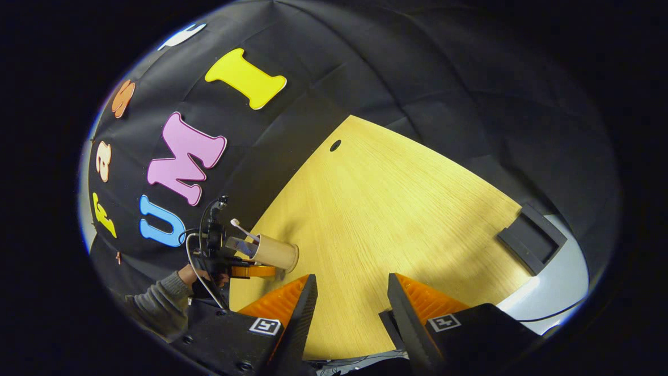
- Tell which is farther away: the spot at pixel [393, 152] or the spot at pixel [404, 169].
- The spot at pixel [393, 152]
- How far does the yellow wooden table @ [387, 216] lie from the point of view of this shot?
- 29.1cm
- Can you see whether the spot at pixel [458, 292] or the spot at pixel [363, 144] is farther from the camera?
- The spot at pixel [363, 144]
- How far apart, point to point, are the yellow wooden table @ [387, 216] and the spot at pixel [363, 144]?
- 28.1cm
